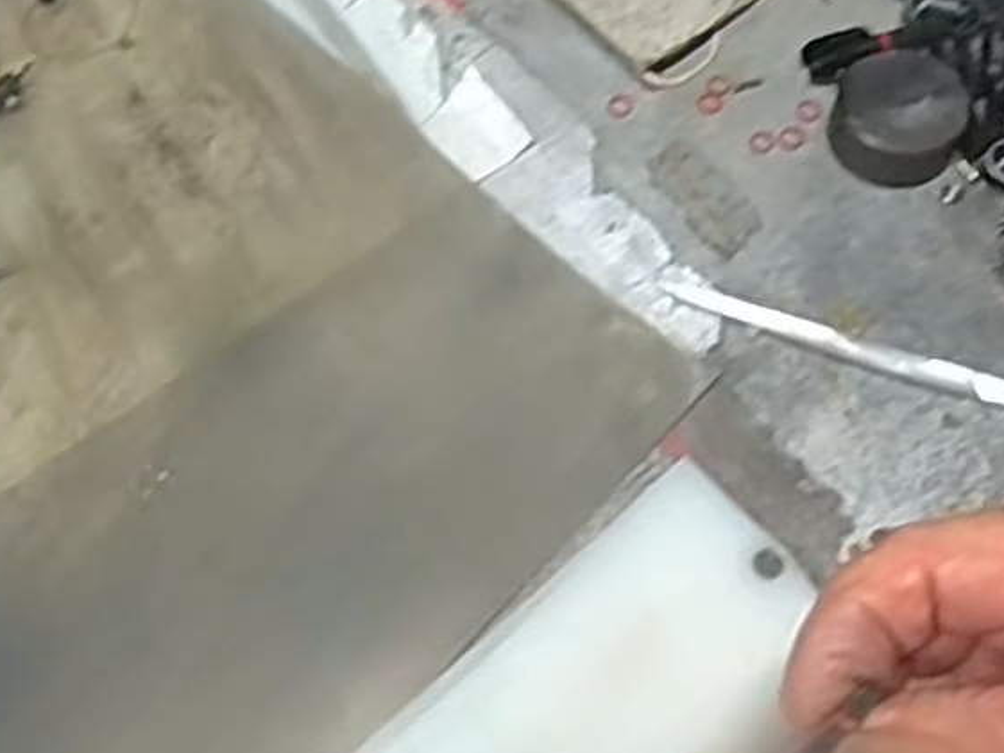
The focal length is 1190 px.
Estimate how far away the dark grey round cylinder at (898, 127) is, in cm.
36.5
